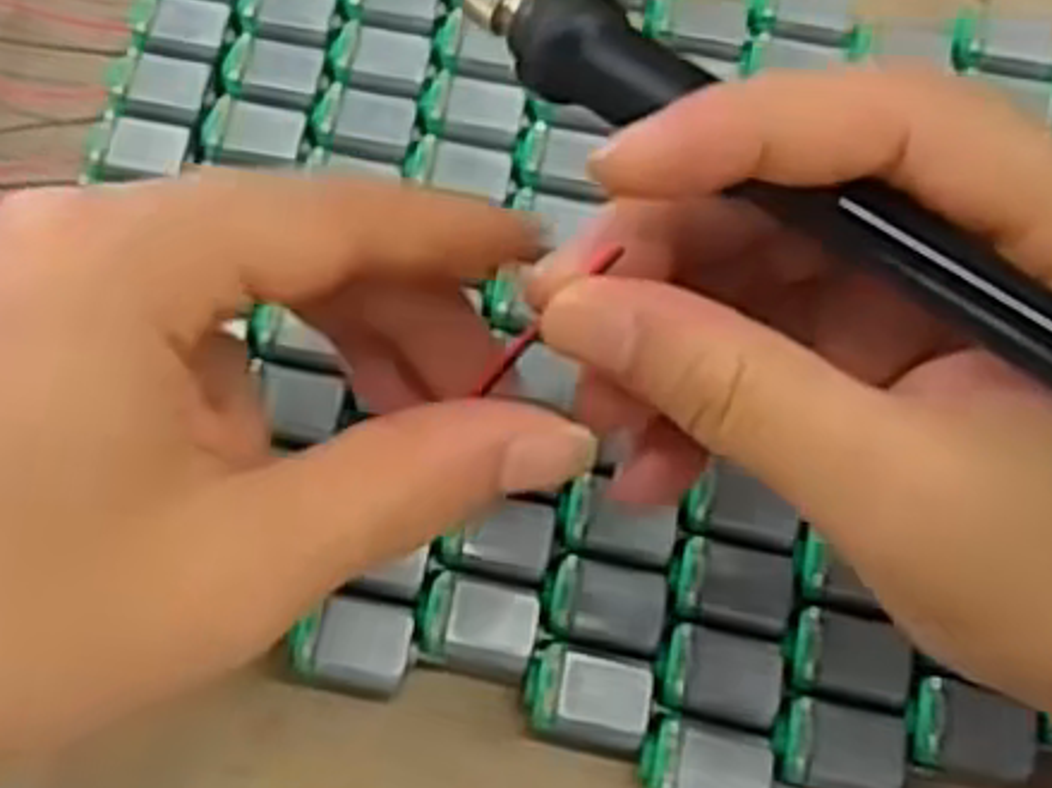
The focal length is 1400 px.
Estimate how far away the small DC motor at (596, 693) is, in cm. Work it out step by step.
Opposite edges: (523, 683), (652, 714)
True size ≈ 2.9 cm
Size in the image = √((652 - 523)² + (714 - 683)²) = 133 px
Distance from the camera = focal length × true size / size in the image = 1400 × 2.9 / 133 = 30.5 cm
